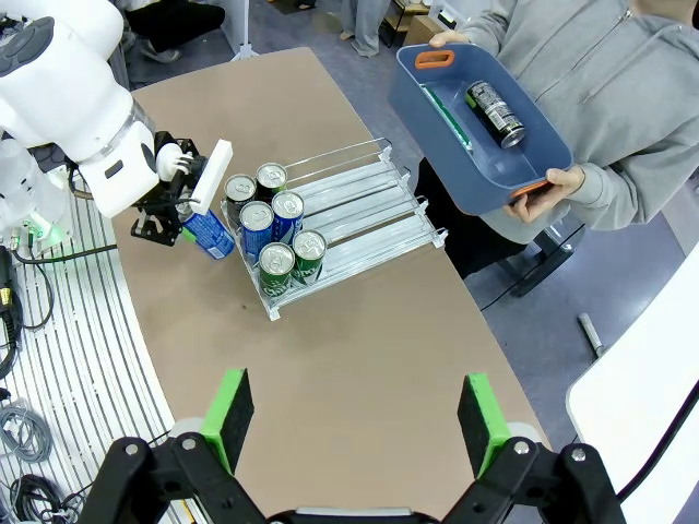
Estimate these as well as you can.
The dispenser located at (371, 186) and the bin located at (431, 124): distance, in millimetres? Answer in a sentence.
They're about 277 mm apart.
What distance is there between the point at (672, 206) and the point at (546, 126), in millimetres? Tell me briefly.
2980 mm or so.
From the camera's point of view, how much farther is the dispenser located at (371, 186) than the bin located at (431, 124), in millimetres? Tell me briefly.
Roughly 265 mm farther from the camera.
At what distance from the camera does the point at (672, 206) appear, in millimetres? Tell me briefly.
2401 mm from the camera.
